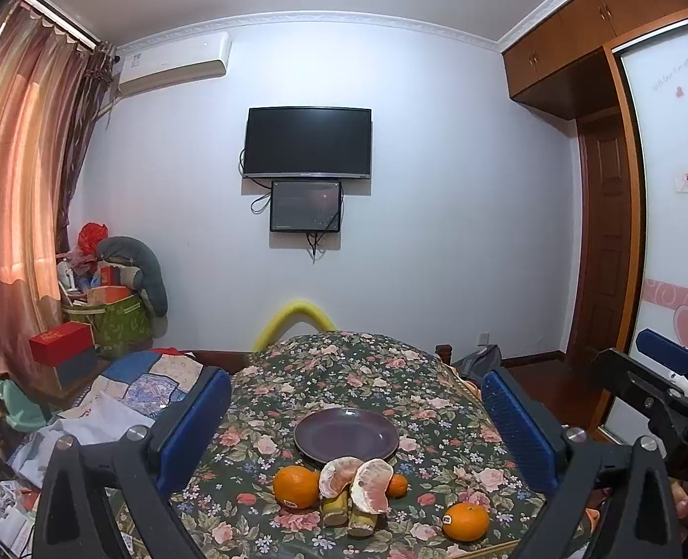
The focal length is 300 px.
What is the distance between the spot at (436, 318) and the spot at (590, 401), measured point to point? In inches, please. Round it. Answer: Just about 50 in.
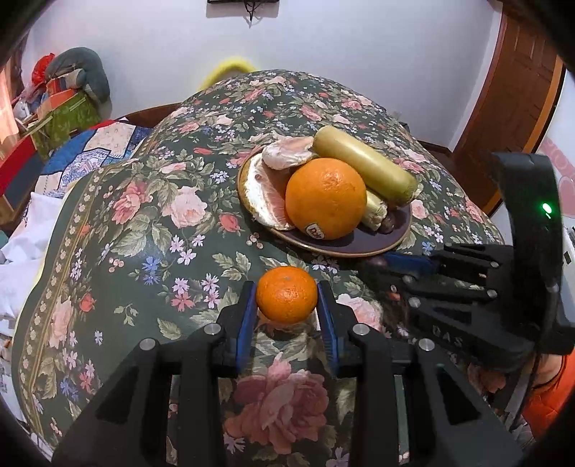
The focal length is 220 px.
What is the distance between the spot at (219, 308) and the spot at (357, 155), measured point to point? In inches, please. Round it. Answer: Just about 7 in.
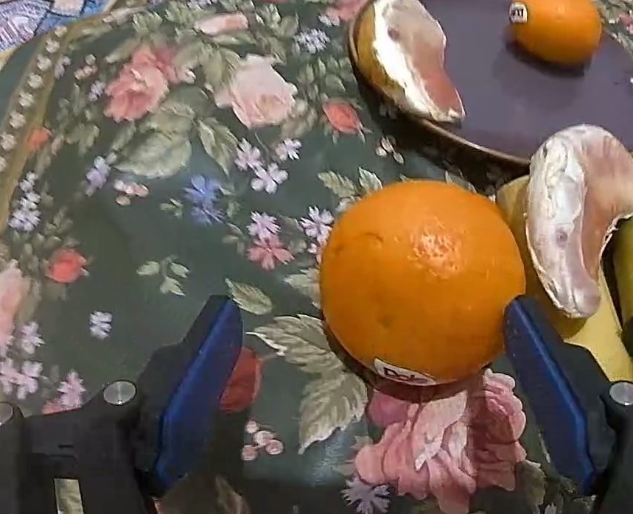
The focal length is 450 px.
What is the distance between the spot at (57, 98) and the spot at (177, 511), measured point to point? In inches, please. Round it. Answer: Just about 10 in.
